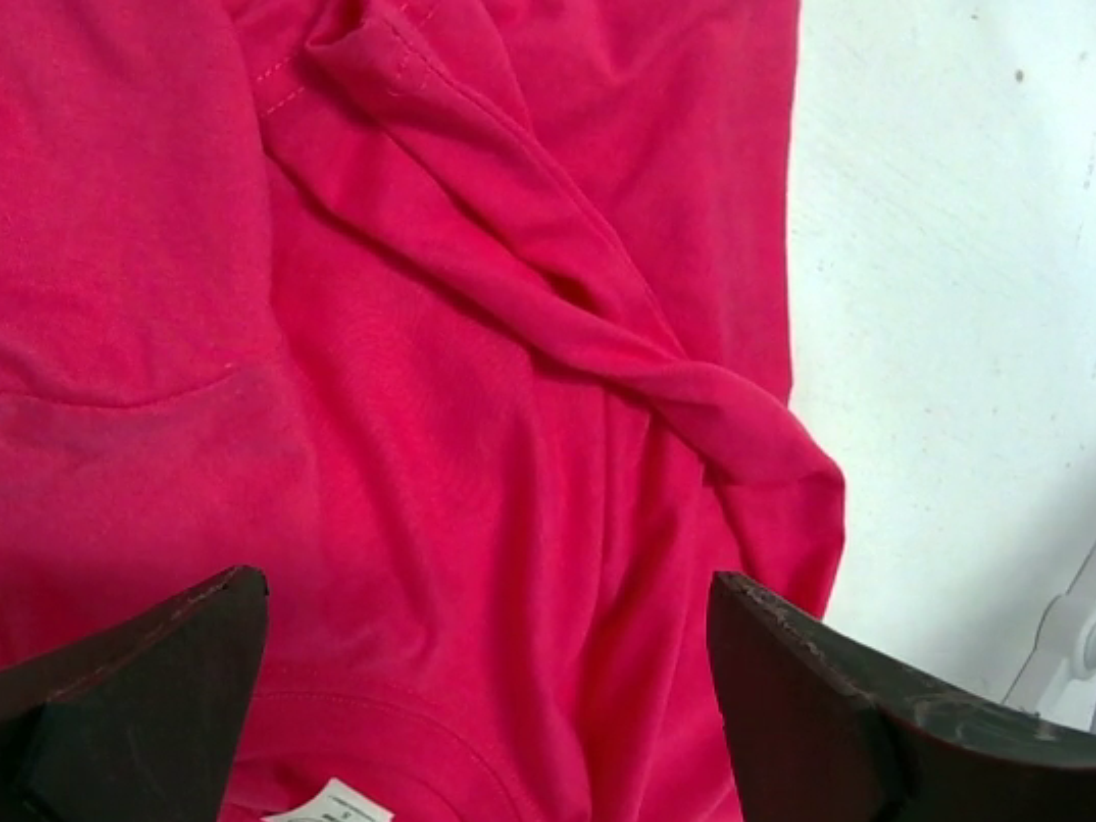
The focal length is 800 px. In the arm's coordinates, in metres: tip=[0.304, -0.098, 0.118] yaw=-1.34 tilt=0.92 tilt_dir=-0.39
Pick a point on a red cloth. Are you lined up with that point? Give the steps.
Red cloth: pixel (374, 300)
Spot straight below the gripper: (297, 510)
Gap right in the picture ≈ 0.025 m
Gap up in the picture ≈ 0.057 m
Picture right, in the arm's axes = (cos(yaw), sin(yaw)) = (cos(-1.34), sin(-1.34)) = (0.229, -0.973)
Picture up, in the arm's axes = (-sin(yaw), cos(yaw)) = (0.973, 0.229)
Move = gap right * picture right + gap up * picture up = 0.025 * (0.229, -0.973) + 0.057 * (0.973, 0.229) = (0.061, -0.011) m
Target = tip + move = (0.304, -0.098) + (0.061, -0.011) = (0.365, -0.109) m
Distance to move = sqrt(0.061^2 + (-0.011)^2) = 0.062 m
Lined up (within 0.02 m)? 0.062 >= 0.02, so no
